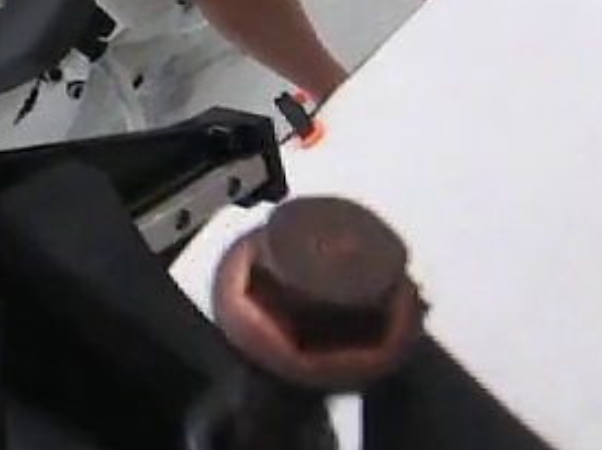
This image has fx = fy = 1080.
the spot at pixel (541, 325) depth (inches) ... 18.9
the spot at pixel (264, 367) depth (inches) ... 4.6
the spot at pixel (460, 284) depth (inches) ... 20.4
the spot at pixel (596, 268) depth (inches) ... 18.7
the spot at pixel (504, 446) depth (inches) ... 3.9
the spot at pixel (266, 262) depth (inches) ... 4.5
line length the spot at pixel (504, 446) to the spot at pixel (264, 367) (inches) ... 1.1
